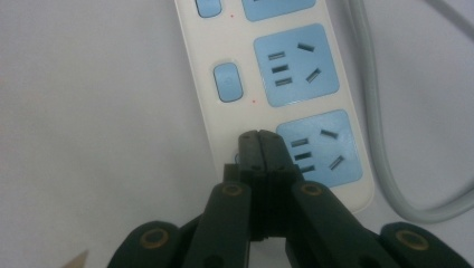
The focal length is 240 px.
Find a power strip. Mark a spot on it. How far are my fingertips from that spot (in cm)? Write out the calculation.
Where the fingertips would meet: at (255, 148), depth: about 11.2 cm
Power strip: at (268, 74), depth: about 11.3 cm
Ahead = object depth - fingertip depth = 11.3 - 11.2 = 0.1 cm
Right of the fingertips: about 0.6 cm
Down from the fingertips: about -3.4 cm
Distance = sqrt(ahead^2 + right^2 + down^2) = sqrt(0.1^2 + 0.6^2 + (-3.4)^2) = 3.5 cm
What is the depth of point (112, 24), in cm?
14.4
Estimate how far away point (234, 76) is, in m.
0.113
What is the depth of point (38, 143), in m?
0.142
